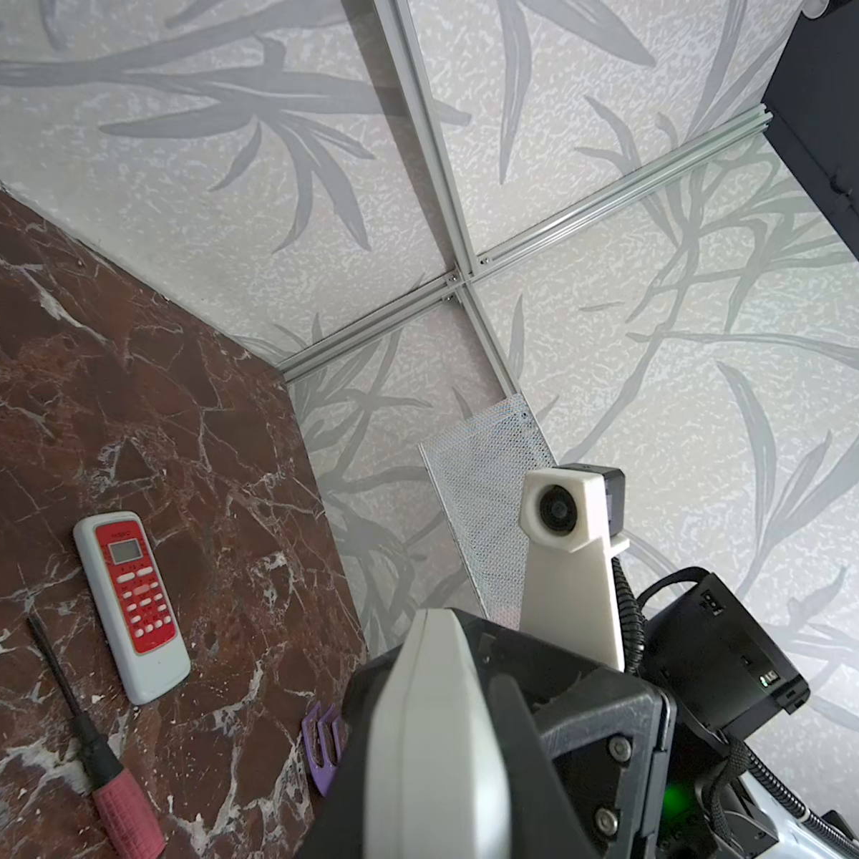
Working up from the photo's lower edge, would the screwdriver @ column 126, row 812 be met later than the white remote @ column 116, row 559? no
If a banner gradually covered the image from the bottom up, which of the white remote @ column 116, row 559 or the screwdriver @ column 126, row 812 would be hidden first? the screwdriver
